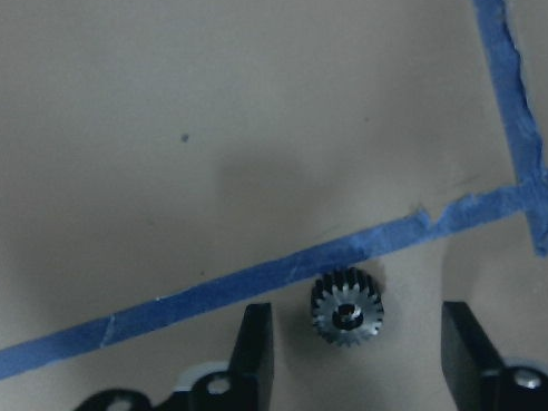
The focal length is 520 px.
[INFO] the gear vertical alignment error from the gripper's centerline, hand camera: 1.1 centimetres up
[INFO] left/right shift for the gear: 0.3 centimetres to the left
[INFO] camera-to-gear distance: 15.5 centimetres
